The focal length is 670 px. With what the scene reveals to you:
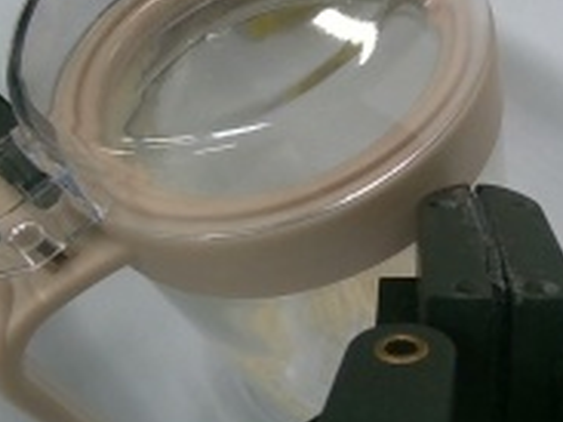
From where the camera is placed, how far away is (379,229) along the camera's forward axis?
105mm

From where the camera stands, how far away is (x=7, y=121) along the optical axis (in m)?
0.129

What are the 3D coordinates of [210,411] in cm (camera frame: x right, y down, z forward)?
(-1.8, 5.4, 18.9)

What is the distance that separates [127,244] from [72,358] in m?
0.107

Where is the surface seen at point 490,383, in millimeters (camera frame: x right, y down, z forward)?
(24, 20, 75)

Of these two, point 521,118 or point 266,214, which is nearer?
point 266,214

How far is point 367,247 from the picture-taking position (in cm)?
10.6

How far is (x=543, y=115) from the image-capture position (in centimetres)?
20.9

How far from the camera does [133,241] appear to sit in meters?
0.123

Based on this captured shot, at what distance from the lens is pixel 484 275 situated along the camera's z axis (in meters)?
0.078

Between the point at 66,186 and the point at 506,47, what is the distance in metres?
0.171

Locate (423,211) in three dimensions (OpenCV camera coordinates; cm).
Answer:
(2.1, 0.0, 9.6)

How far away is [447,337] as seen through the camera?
0.075 metres

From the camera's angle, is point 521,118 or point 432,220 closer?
point 432,220

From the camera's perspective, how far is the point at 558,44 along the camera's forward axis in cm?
22.5

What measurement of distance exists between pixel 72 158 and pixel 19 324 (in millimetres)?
33

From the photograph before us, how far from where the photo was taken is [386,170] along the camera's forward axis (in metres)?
0.101
